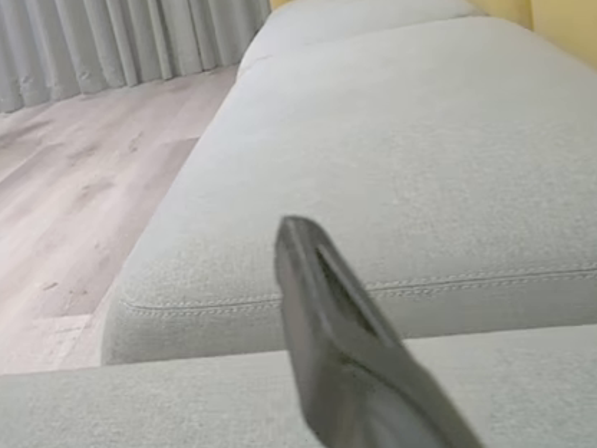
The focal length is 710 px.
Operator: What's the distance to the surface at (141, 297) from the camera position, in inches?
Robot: 24.1 inches
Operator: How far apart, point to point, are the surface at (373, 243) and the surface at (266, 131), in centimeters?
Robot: 35.6 centimeters
